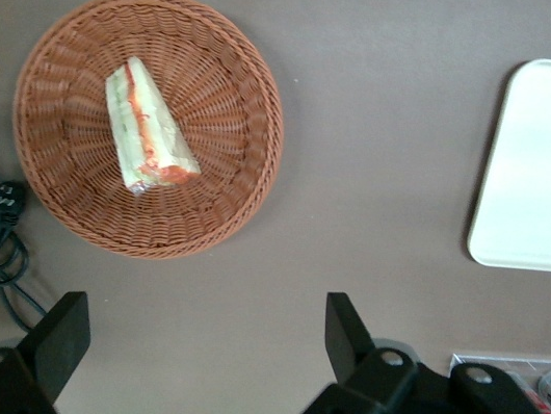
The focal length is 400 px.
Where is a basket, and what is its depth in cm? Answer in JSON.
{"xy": [213, 80], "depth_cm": 46.1}
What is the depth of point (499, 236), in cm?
52.8
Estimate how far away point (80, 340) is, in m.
0.141
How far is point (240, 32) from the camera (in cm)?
41.0
